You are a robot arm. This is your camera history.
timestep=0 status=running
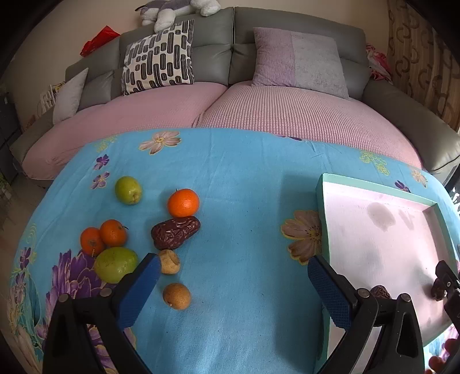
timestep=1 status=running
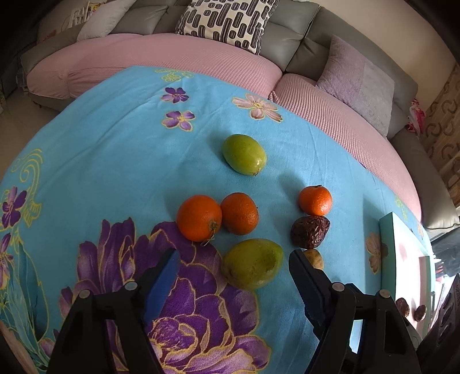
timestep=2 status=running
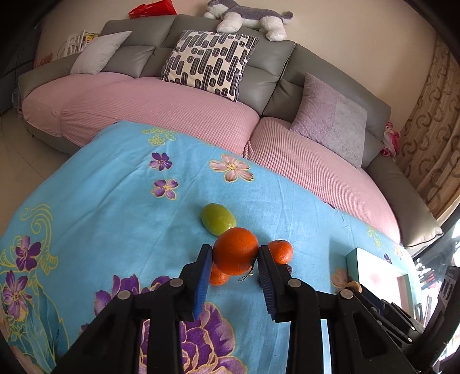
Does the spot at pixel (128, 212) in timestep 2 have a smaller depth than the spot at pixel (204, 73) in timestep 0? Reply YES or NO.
YES
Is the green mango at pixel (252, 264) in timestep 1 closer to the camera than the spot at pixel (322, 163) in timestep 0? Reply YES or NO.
YES
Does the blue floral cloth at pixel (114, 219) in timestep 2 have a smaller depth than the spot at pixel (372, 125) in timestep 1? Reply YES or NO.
YES
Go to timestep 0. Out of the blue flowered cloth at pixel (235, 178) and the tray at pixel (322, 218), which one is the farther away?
blue flowered cloth
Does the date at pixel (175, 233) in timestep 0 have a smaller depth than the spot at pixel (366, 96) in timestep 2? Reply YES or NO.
YES
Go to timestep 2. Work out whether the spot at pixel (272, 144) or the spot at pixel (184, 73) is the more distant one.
spot at pixel (184, 73)
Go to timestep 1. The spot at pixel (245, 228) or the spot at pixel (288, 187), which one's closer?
spot at pixel (245, 228)
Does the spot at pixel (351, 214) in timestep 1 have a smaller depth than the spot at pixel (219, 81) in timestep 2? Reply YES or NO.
YES
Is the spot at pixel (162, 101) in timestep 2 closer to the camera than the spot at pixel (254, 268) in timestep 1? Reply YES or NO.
NO
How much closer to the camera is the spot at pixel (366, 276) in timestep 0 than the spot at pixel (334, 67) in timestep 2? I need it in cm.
53.4
